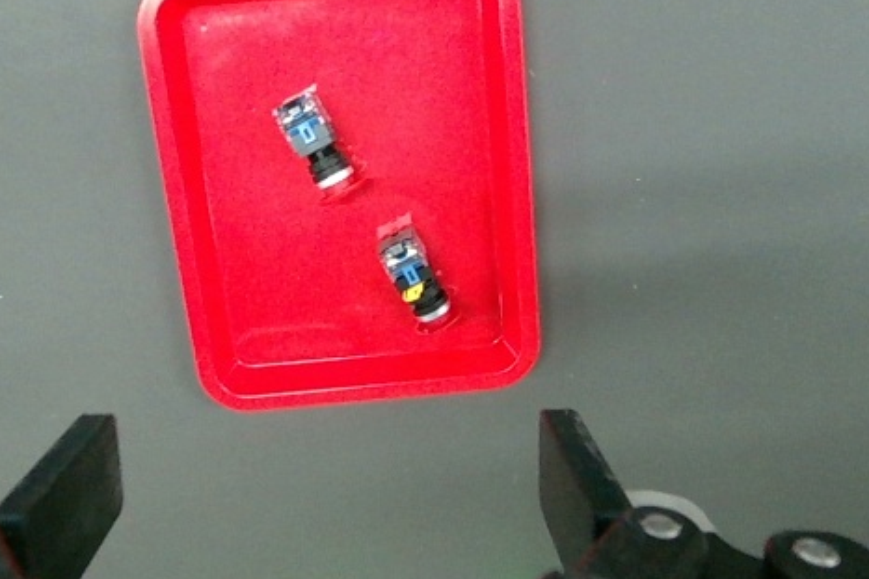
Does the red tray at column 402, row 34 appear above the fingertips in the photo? Yes.
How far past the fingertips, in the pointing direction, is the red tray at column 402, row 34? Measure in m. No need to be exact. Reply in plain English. To be level with the red tray at column 402, row 34, the gripper must still advance 0.37m.
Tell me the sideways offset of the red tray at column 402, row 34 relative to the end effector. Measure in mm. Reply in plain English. The lateral move that lines the hand up with the red tray at column 402, row 34 is 28mm right.
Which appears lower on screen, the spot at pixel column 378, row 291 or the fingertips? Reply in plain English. In the image, the fingertips appear lower than the spot at pixel column 378, row 291.
